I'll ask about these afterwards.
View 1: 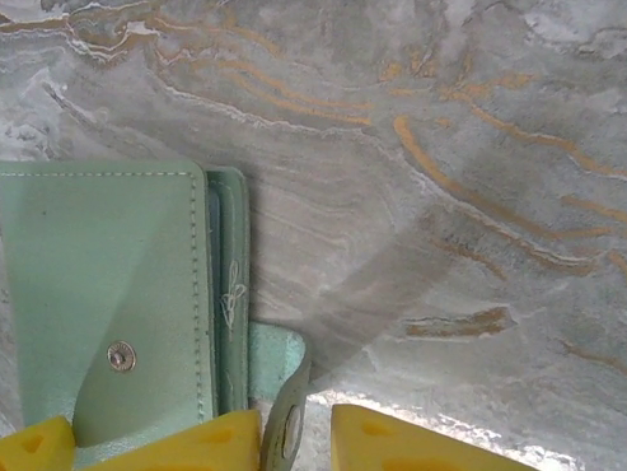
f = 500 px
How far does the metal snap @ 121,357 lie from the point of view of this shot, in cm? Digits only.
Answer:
13.0
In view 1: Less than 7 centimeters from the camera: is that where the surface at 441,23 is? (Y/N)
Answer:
N.
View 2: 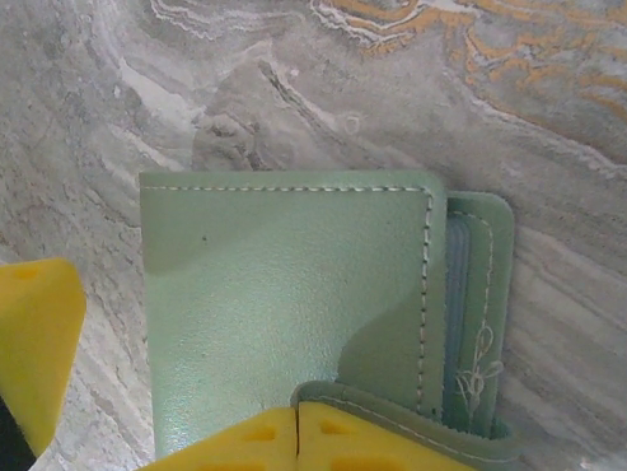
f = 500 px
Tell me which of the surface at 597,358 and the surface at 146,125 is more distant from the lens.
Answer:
surface at 146,125
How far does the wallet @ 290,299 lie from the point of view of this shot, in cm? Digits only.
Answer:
10.5
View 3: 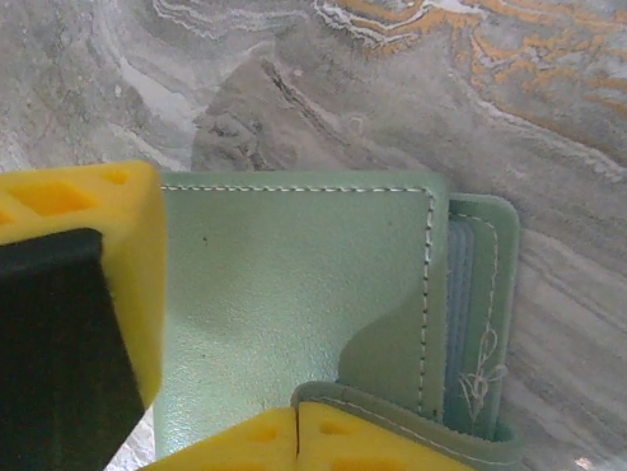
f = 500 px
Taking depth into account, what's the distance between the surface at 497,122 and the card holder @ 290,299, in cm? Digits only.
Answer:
5.3
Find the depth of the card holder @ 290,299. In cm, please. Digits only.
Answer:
10.6
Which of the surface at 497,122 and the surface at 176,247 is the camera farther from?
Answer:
surface at 176,247
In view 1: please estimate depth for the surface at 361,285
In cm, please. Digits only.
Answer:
12.4
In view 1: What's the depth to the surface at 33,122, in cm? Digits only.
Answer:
15.4
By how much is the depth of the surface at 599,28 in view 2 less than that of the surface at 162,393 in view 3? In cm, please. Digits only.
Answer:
4.0
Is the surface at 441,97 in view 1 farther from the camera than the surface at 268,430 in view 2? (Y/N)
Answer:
Y.
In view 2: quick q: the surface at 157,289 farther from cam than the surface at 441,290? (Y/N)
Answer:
Y.
